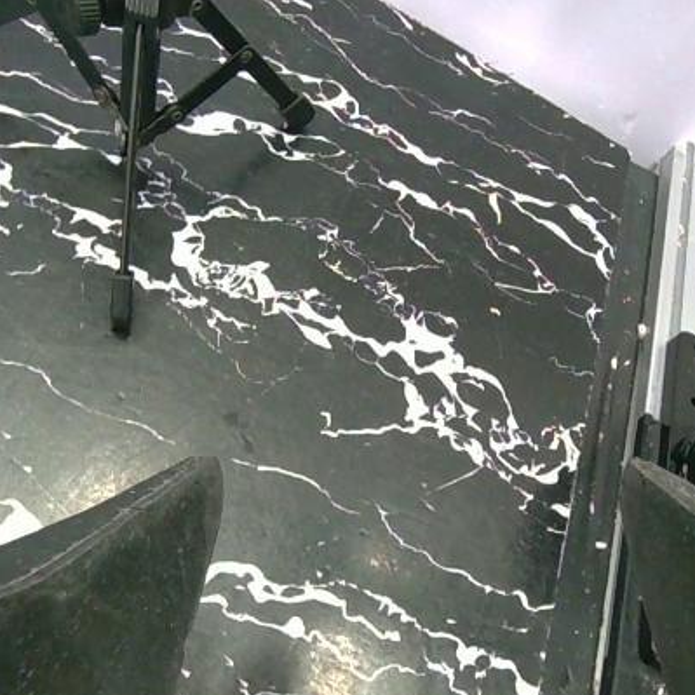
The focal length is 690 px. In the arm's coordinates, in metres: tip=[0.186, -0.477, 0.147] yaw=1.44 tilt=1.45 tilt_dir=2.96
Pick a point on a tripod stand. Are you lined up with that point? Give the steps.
Tripod stand: at (141, 2)
Spot straight below the gripper: (283, 611)
Offset right in the picture ≈ -0.093 m
Offset up in the picture ≈ 0.171 m
Picture right, in the arm's axes = (cos(yaw), sin(yaw)) = (cos(1.44), sin(1.44)) = (0.130, 0.991)
Picture up, in the arm's axes = (-sin(yaw), cos(yaw)) = (-0.991, 0.130)
Move = offset right × picture right + offset up × picture up = -0.093 × (0.130, 0.991) + 0.171 × (-0.991, 0.130) = (-0.182, -0.070) m
Goal = tip + move = (0.186, -0.477) + (-0.182, -0.070) = (0.004, -0.547) m
Distance to move = √((-0.182)² + (-0.070)²) = 0.195 m
Lined up (within 0.02 m)? 0.195 ≥ 0.02, so no
